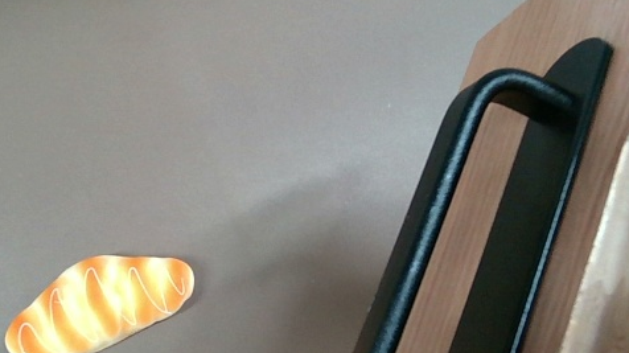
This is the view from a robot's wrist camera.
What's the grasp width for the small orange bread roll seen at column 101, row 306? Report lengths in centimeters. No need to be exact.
about 6 centimeters

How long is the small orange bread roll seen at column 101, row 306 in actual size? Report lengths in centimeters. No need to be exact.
about 13 centimeters

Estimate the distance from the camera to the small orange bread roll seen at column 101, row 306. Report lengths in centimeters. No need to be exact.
about 35 centimeters

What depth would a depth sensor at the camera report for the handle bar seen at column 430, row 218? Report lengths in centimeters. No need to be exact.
about 14 centimeters

